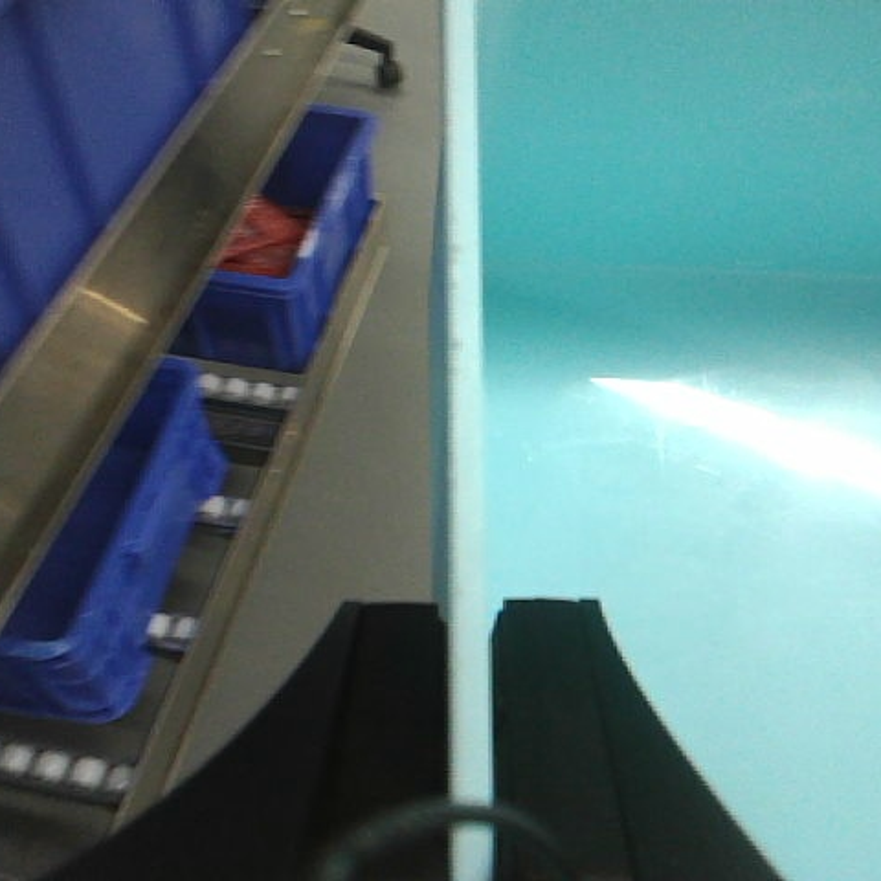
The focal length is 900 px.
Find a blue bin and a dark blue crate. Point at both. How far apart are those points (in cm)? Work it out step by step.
Blue bin: at (66, 659), depth: about 85.6 cm
Dark blue crate: at (30, 109), depth: about 43.5 cm
Difference in the image plane: about 41.5 cm
Depth difference = 85.6 - 43.5 = 42.1 cm
Straight-line distance = sqrt(difference in the image plane^2 + depth difference^2) = sqrt(41.5^2 + 42.1^2) = 59.1 cm
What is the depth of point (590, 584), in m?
0.215
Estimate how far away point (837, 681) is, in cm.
20.8
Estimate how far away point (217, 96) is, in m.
0.587
